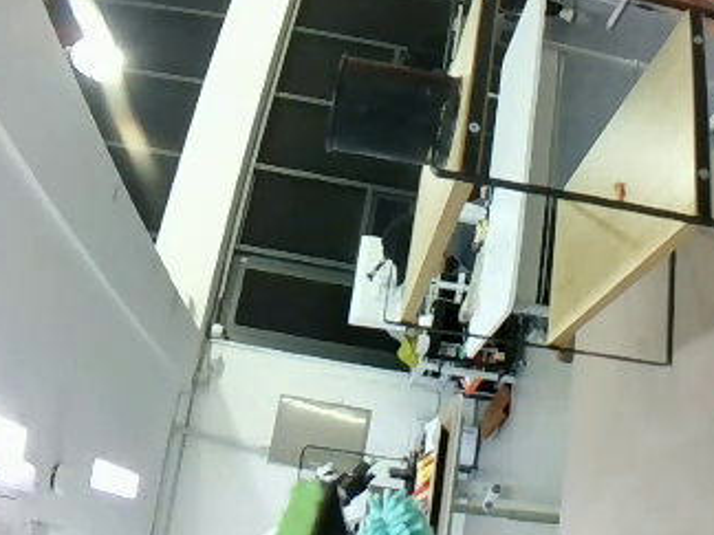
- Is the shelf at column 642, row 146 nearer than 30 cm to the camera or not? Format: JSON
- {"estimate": false}
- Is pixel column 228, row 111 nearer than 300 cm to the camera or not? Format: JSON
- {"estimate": false}
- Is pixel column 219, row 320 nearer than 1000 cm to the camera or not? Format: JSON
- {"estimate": true}
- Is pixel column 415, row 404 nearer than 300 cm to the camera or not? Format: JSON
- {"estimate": false}
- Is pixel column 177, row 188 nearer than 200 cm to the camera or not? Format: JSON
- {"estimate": false}
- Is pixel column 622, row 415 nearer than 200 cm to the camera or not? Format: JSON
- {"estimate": true}
